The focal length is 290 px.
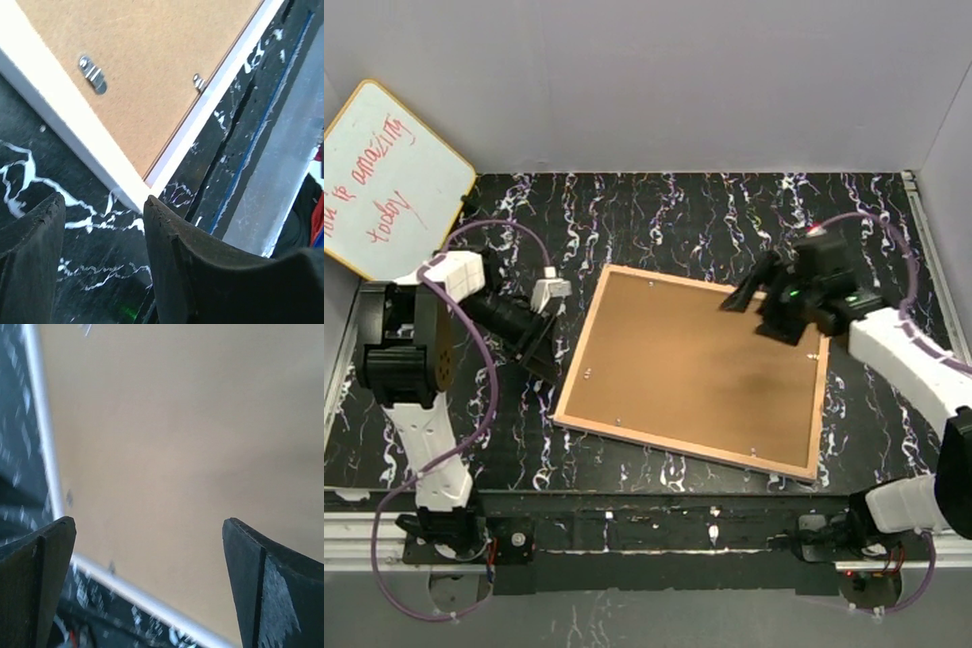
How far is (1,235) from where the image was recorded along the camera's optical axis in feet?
0.273

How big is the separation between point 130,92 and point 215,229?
0.275 m

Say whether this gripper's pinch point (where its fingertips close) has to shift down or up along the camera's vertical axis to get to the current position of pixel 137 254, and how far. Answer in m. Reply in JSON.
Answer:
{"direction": "down", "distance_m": 0.063}

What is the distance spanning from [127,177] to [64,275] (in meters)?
0.081

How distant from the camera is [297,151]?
2.206 ft

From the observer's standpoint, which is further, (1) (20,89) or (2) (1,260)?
(1) (20,89)

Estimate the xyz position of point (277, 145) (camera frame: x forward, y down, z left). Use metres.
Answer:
(0.521, -0.027, -0.186)

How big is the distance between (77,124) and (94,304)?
0.163 meters

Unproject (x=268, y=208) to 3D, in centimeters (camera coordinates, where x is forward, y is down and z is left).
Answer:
(63.9, 9.6, -21.2)

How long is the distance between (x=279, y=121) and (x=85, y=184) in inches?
15.22

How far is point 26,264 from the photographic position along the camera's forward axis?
7.4 cm

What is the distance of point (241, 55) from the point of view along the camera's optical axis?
0.851 ft

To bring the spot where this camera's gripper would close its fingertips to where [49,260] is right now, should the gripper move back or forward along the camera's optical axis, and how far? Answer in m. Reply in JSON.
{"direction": "back", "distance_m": 0.042}

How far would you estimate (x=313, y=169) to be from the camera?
116.1cm

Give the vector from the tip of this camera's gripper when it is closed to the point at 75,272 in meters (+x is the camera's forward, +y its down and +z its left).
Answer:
(0.051, 0.059, 0.030)

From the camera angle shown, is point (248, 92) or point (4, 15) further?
point (248, 92)

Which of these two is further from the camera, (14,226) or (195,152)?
(195,152)

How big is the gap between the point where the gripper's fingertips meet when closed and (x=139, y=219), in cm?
10.2

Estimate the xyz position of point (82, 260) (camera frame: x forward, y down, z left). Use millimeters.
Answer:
(198, 69, 56)

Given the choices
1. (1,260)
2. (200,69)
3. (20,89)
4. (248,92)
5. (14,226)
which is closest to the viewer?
(1,260)

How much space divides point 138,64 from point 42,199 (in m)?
0.095

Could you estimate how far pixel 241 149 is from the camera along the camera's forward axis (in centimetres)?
39.7

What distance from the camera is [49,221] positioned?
103 millimetres

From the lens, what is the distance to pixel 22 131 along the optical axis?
0.131 meters

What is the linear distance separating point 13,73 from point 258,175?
1.414 feet

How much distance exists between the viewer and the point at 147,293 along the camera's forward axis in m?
0.302

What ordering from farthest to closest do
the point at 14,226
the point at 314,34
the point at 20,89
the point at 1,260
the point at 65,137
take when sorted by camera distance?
the point at 314,34
the point at 65,137
the point at 20,89
the point at 14,226
the point at 1,260
